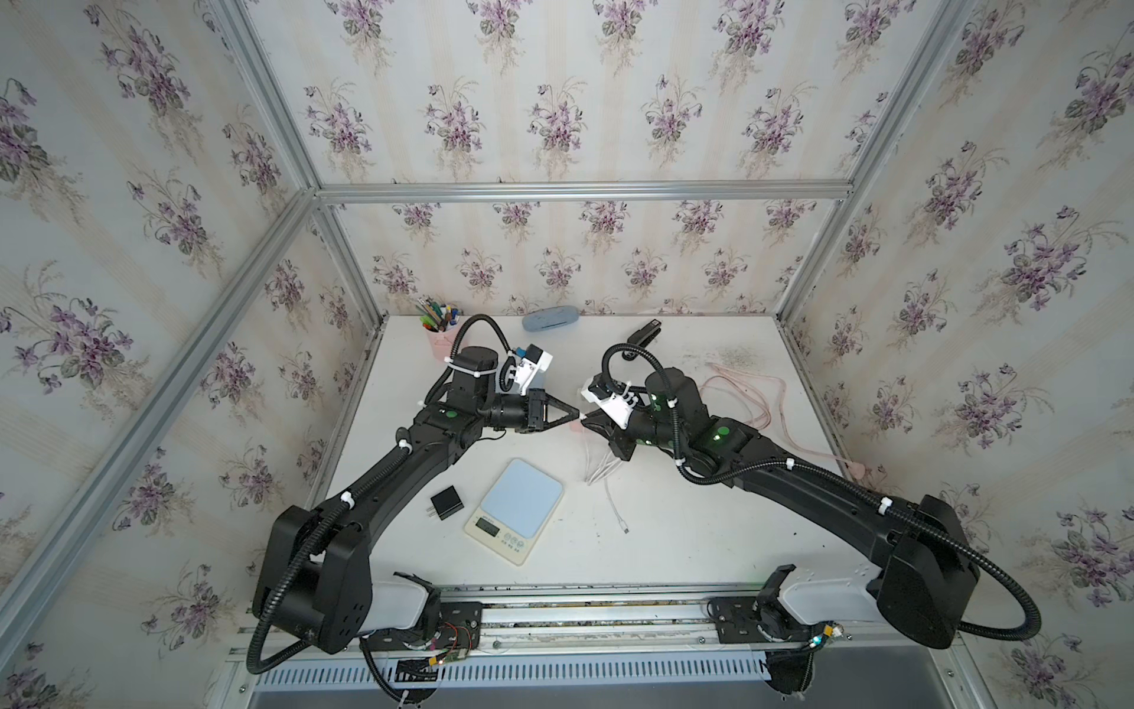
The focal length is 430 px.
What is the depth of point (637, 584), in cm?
80.0
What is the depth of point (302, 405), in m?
0.948
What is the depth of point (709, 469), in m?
0.563
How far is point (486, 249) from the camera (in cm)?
110.5
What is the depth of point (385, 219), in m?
1.024
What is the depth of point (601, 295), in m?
1.210
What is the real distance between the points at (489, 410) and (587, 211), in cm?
59.0
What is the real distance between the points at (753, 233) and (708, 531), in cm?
72.1
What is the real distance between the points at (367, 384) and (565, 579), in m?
0.661
